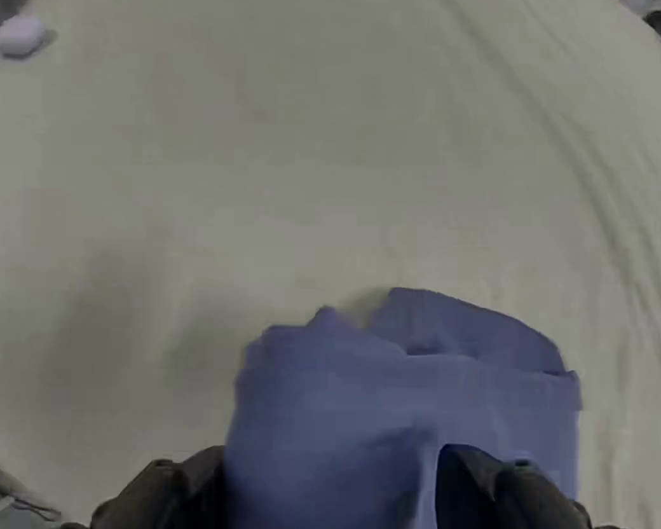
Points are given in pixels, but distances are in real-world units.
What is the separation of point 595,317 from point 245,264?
0.265m

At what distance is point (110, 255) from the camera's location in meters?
0.192

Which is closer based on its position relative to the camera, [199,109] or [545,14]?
[199,109]

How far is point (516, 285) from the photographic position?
23.1 centimetres

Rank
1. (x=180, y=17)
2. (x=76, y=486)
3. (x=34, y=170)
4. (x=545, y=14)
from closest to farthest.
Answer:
1. (x=76, y=486)
2. (x=34, y=170)
3. (x=180, y=17)
4. (x=545, y=14)

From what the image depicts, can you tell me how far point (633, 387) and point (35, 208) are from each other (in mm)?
478

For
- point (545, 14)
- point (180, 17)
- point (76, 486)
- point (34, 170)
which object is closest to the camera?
point (76, 486)

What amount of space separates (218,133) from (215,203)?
0.052 meters

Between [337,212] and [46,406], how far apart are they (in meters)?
0.216

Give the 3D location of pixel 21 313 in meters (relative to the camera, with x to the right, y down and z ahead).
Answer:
(-0.193, 0.027, 0.171)

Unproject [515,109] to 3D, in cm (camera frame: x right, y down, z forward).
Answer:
(16.6, -14.3, 28.3)

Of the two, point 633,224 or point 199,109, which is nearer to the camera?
point 199,109

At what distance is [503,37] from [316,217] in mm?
312

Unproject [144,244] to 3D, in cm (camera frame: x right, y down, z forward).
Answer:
(-11.0, -1.3, 19.7)

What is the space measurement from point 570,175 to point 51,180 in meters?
0.411

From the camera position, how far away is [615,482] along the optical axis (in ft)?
0.649

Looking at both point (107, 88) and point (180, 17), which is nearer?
point (107, 88)

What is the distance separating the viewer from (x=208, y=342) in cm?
18.8

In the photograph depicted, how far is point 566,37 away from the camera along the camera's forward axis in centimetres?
36.0

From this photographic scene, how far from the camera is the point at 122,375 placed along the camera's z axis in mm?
175

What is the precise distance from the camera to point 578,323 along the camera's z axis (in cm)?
23.2

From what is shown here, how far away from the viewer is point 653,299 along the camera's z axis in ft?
0.837

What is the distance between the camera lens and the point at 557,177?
26.9 cm
